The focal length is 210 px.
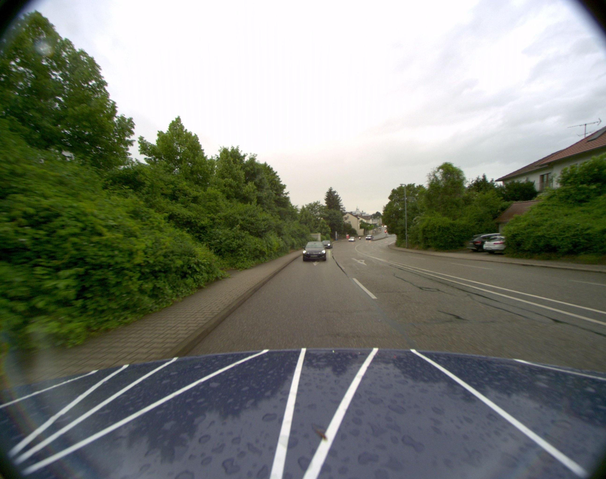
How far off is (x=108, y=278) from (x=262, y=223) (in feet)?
36.7

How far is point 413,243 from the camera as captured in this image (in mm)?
31608

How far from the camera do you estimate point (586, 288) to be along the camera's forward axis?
6.73m

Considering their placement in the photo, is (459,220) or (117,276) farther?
(459,220)

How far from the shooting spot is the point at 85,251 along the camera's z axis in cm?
356

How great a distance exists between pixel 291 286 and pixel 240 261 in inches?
182

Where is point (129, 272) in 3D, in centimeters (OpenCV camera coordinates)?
(-316, 55, 384)

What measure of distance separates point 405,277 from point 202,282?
8283 mm

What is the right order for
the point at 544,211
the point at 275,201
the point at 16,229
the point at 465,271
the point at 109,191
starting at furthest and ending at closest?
1. the point at 275,201
2. the point at 544,211
3. the point at 465,271
4. the point at 109,191
5. the point at 16,229

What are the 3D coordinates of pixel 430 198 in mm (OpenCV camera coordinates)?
(16029, -5442, 26967)

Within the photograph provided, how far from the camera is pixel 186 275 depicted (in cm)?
636

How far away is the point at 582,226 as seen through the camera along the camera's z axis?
11011 mm

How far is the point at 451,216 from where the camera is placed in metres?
25.7

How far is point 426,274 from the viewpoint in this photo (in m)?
10.1

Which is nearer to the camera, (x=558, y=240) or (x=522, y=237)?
(x=558, y=240)

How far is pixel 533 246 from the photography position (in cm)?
1294

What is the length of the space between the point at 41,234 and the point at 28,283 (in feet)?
2.48

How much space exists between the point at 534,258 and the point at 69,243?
66.6ft

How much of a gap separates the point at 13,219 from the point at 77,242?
71 centimetres

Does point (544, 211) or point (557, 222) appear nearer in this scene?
point (557, 222)

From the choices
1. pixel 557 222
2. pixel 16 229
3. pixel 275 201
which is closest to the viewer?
pixel 16 229

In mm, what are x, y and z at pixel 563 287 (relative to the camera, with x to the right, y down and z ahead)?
(8443, 1484, 6926)

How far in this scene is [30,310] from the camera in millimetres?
2932
